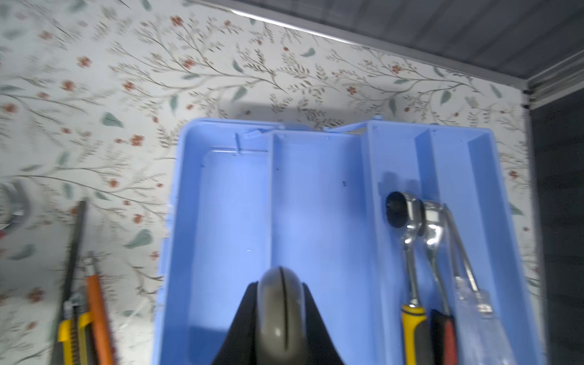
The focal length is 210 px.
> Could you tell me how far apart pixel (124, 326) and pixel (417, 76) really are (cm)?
53.9 cm
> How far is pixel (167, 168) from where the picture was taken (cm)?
27.5 cm
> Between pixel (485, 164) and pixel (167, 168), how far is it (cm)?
35.8 cm
